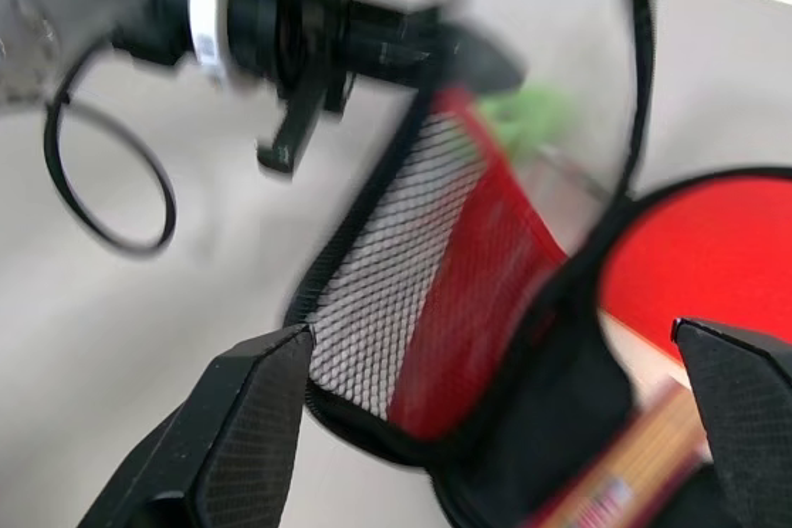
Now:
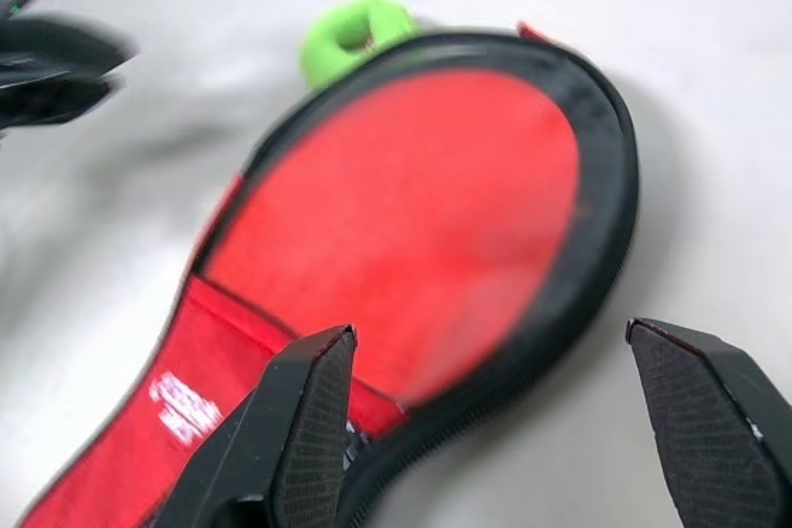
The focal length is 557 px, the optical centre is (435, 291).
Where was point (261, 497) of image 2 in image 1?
on the gripper
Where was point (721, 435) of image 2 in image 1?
on the gripper
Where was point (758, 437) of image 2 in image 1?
on the gripper
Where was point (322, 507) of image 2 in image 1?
on the gripper
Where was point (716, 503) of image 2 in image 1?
on the gripper
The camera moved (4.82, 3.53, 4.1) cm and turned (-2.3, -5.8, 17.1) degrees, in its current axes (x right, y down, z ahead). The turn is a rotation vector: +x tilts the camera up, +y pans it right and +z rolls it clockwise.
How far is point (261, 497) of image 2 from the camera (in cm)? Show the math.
Match in image 1: it moves with the camera, so can't triangulate
Depth by eye ≈ 5.8 cm
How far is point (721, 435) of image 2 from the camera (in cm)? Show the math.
Match in image 1: it moves with the camera, so can't triangulate
Depth by eye ≈ 7.1 cm
